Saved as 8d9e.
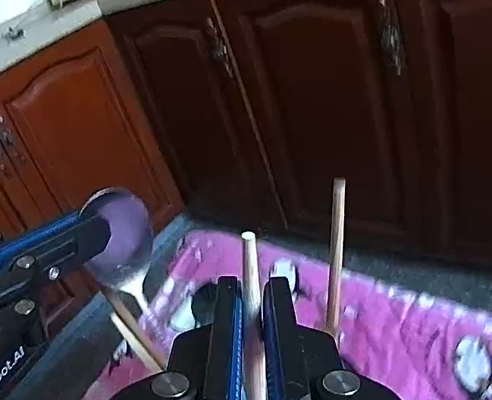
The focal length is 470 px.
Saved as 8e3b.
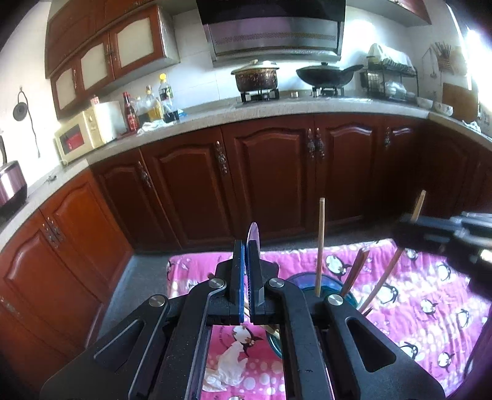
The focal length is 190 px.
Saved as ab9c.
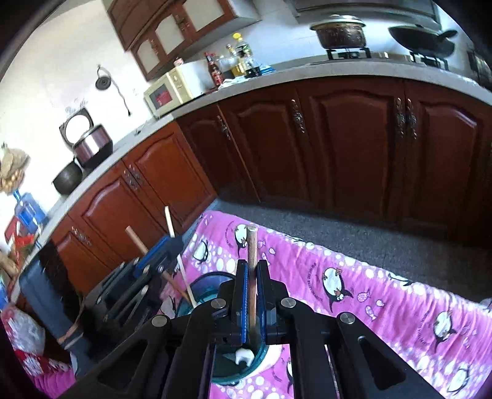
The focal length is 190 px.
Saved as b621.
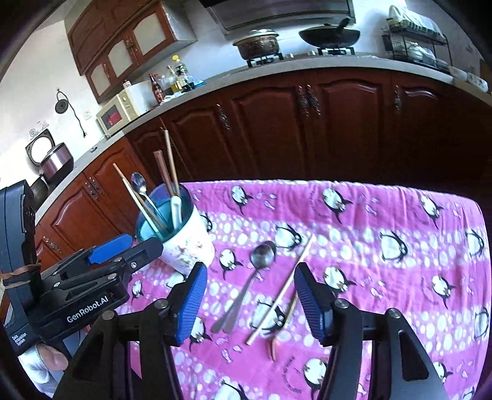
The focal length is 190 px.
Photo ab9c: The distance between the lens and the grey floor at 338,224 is 95.7 cm.
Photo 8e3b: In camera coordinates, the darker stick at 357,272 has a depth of 14.9 cm.
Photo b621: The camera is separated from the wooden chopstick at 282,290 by 26.5 cm.
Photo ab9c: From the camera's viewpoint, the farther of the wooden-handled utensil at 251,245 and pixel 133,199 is pixel 133,199.
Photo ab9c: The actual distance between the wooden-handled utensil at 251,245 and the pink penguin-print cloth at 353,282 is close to 18.7 cm.
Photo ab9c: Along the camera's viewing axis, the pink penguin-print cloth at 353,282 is 21.6 cm out.
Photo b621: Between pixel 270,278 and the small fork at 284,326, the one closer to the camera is the small fork at 284,326.
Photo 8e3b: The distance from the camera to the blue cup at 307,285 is 21.4 cm.
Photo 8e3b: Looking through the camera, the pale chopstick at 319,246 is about 20.1 cm away.
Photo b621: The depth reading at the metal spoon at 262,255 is 30.6 cm.
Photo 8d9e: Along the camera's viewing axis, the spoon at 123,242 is 21.4 cm out.
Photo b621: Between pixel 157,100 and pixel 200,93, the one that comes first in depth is pixel 200,93.
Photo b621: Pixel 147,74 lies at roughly 114.0 cm from the camera.
